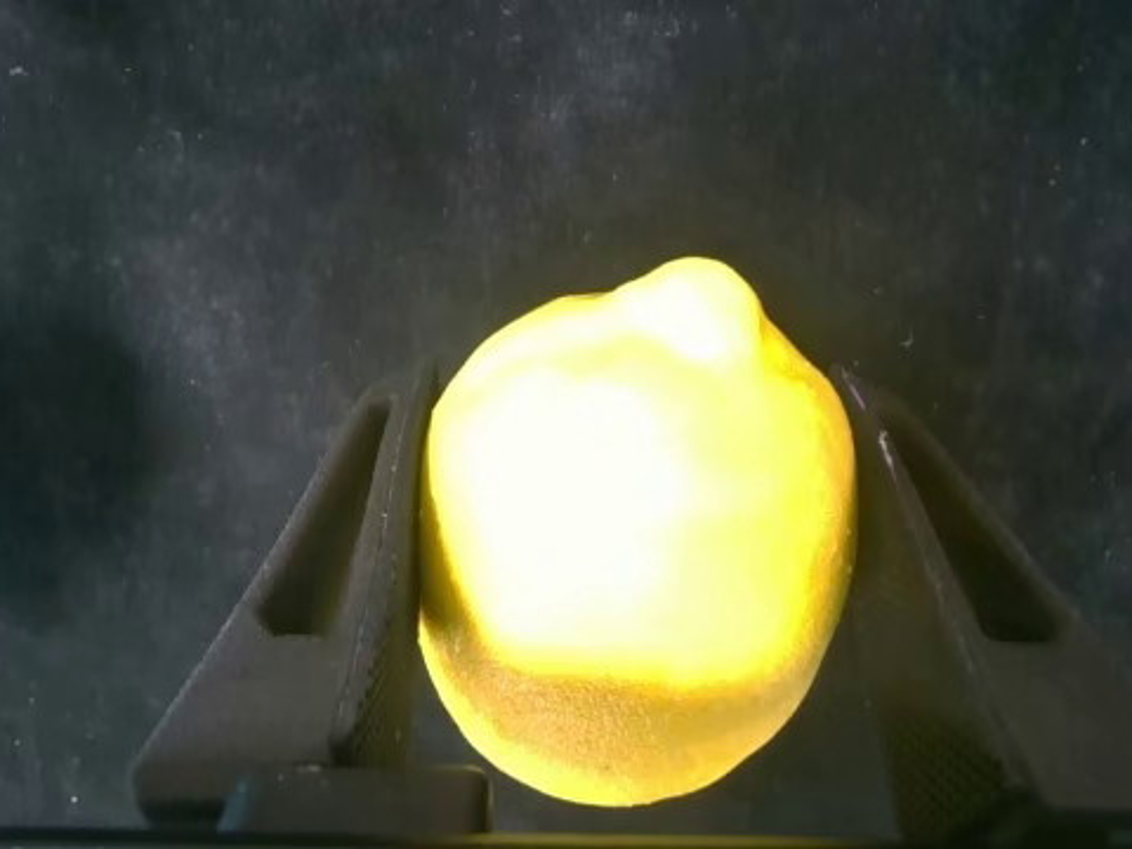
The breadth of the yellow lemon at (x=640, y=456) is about 6.0 centimetres.
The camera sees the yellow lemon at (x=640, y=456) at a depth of 9.6 centimetres.
